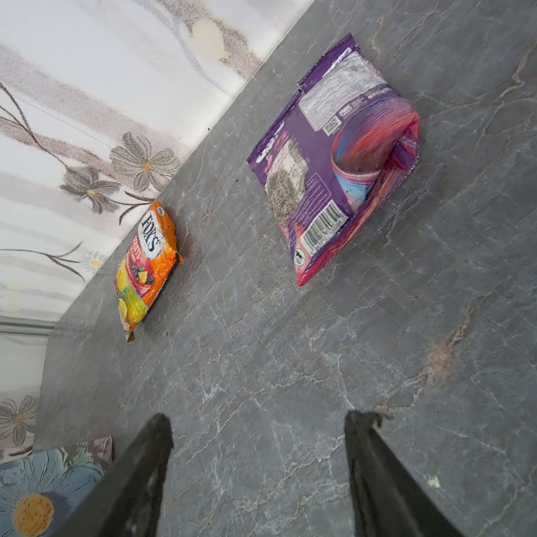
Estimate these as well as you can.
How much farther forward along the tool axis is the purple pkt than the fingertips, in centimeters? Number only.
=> 15.0
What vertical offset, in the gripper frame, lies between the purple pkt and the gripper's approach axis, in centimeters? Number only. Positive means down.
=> -5.4
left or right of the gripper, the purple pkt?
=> right
